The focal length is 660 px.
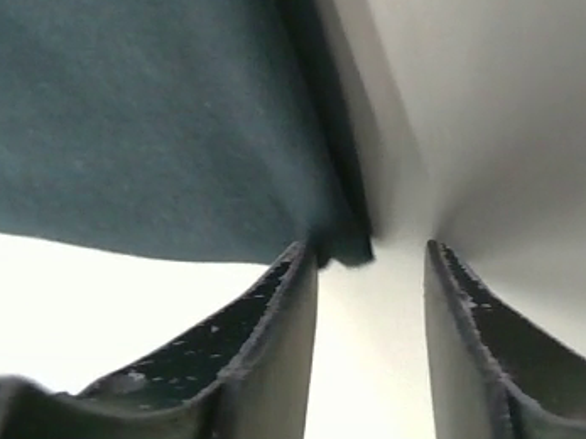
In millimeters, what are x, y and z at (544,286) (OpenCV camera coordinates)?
(54, 15, 139)

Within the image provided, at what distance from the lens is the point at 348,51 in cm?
12.9

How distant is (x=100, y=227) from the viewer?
212mm

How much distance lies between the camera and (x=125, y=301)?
0.803 feet

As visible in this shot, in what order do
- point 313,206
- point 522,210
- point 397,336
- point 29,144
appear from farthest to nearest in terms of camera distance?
1. point 29,144
2. point 397,336
3. point 313,206
4. point 522,210

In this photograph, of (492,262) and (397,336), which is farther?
(397,336)

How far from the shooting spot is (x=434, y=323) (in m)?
0.130

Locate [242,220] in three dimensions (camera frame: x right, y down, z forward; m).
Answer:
(-0.012, 0.000, 0.172)

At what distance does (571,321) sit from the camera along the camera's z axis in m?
0.140

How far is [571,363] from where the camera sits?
0.258 ft

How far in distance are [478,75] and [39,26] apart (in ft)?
0.378

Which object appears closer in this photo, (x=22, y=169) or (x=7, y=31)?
(x=7, y=31)

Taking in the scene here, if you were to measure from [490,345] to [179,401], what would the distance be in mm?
41

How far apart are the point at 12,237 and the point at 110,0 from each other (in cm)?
13.5

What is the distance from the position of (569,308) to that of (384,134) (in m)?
0.055

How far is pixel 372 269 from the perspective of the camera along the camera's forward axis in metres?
0.165

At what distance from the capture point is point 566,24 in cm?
10.2

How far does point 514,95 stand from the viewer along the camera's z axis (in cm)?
11.5

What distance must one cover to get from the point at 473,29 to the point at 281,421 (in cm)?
7.2

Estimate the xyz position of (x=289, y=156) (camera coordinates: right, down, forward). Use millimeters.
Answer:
(-1, -14, 147)

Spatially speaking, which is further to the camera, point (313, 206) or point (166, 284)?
point (166, 284)

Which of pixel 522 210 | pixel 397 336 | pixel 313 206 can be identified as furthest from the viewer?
pixel 397 336

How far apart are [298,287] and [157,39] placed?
70mm
